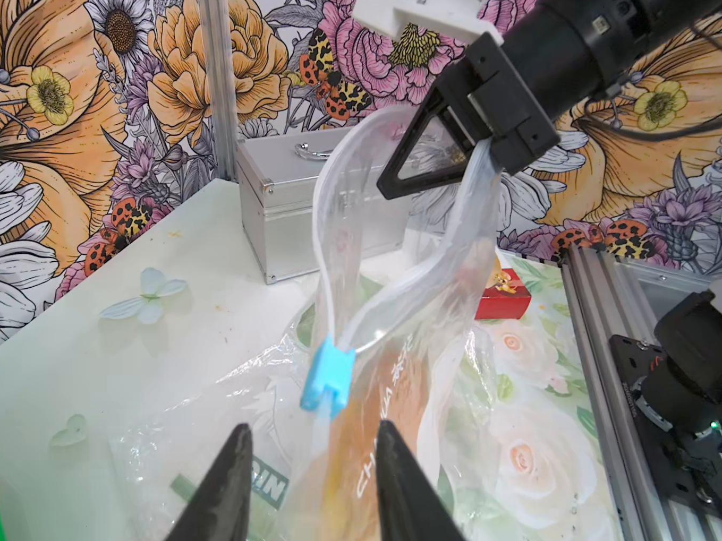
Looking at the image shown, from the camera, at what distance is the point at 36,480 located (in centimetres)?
32.5

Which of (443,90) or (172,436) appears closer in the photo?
(443,90)

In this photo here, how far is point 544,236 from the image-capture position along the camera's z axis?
2.420 ft

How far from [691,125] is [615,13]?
0.533 meters

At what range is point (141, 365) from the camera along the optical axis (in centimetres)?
42.7

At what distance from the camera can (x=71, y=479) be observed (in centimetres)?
33.1

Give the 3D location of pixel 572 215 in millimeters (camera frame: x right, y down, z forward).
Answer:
(379, -97, 701)

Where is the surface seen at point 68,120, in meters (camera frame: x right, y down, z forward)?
(-0.391, -0.187, 0.420)

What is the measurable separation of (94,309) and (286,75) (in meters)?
0.511

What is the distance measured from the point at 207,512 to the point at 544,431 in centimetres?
46.2

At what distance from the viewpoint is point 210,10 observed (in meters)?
0.607

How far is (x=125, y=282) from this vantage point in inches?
20.35

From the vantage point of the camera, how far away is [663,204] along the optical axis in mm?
658

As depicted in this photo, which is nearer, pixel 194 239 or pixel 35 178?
pixel 35 178

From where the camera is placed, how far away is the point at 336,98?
0.671m

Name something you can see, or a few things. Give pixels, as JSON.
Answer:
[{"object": "blue slider", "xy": [326, 375]}]

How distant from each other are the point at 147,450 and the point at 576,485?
43.9 cm

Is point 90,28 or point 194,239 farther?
point 194,239
